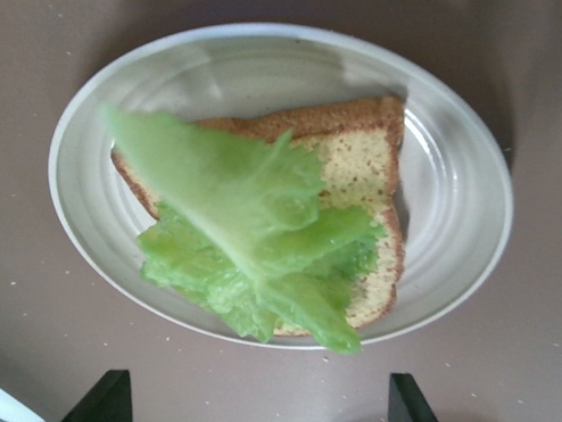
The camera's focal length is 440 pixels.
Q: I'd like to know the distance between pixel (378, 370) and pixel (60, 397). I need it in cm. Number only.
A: 34.0
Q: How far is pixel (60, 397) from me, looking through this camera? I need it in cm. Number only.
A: 46.4
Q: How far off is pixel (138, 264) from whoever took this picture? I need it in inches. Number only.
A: 9.6
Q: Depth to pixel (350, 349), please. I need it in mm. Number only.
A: 217
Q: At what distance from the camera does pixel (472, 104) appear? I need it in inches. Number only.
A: 6.7
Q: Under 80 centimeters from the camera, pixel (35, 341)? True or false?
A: True
